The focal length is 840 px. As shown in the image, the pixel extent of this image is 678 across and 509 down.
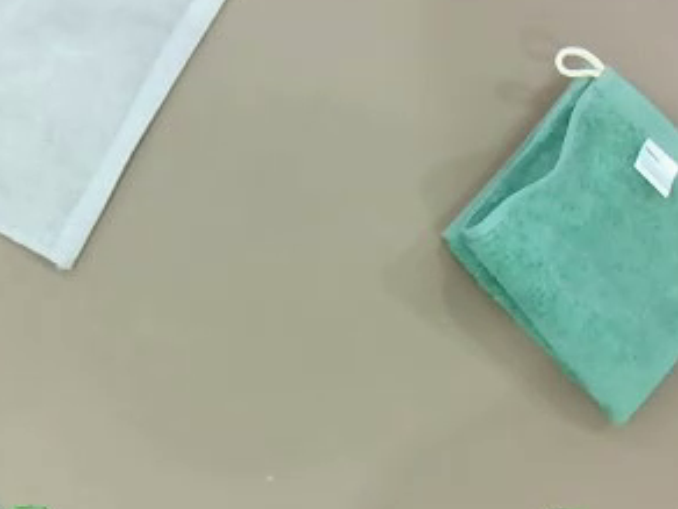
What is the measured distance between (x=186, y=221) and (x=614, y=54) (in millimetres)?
318

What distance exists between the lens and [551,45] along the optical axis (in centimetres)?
55.8

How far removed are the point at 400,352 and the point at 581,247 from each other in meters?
0.131

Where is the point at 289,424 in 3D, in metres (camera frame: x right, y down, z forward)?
(-0.030, 0.104, 0.509)

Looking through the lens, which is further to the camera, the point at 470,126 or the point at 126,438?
the point at 470,126

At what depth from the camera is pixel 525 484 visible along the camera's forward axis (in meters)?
0.521

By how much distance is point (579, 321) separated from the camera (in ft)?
1.634

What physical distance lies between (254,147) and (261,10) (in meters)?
0.094

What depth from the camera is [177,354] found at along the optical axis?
1.660 feet

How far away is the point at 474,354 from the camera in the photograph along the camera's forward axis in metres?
0.527

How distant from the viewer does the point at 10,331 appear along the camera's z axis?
1.627ft

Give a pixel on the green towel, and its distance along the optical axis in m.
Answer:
(607, 238), 0.519 m

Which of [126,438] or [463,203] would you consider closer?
[126,438]

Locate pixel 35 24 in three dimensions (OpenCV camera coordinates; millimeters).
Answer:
(-200, -154, 519)

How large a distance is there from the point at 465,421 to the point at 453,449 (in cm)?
1.9

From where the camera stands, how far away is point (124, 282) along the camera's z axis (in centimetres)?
50.7

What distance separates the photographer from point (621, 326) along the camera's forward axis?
50.6 cm
